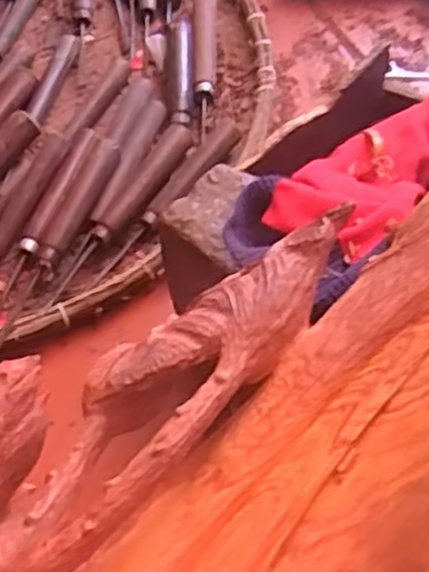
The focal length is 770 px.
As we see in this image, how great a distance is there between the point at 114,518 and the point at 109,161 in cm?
38.1

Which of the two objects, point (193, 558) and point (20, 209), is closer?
point (193, 558)

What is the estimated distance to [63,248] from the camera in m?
0.54

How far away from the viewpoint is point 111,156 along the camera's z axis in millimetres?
564

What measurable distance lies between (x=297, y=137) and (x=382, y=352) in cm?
26.0

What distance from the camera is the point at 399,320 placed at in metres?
0.23

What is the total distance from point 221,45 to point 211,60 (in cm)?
3.1

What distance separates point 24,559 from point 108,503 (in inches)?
1.13

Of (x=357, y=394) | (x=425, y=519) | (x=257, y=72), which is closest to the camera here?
(x=425, y=519)

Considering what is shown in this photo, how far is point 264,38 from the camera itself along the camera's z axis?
0.62 m

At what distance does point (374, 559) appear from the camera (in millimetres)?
208

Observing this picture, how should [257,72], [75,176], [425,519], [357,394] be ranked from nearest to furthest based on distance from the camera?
[425,519] < [357,394] < [75,176] < [257,72]

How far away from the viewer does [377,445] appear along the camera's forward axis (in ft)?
0.72

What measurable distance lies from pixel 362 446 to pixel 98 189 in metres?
0.38

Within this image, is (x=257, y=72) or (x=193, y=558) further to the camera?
(x=257, y=72)

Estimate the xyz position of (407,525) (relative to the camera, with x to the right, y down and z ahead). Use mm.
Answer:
(51, 63, 209)

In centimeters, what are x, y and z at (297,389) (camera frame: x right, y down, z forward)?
(2.6, 3.2, 24.3)

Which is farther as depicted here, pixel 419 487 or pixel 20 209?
pixel 20 209

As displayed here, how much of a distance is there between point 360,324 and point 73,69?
18.51 inches

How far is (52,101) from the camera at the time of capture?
0.62 metres

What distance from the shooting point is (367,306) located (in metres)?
0.25

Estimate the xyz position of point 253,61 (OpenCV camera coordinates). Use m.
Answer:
(0.033, -0.187, 0.632)

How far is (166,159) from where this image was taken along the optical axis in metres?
0.57
